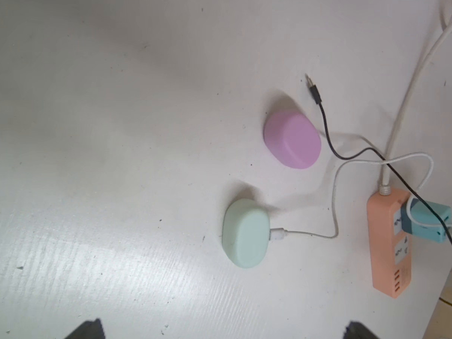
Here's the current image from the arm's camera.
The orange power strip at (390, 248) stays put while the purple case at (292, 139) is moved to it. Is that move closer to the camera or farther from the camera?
farther
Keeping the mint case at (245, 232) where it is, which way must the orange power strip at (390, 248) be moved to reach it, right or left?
left
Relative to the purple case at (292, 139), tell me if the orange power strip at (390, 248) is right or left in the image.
right
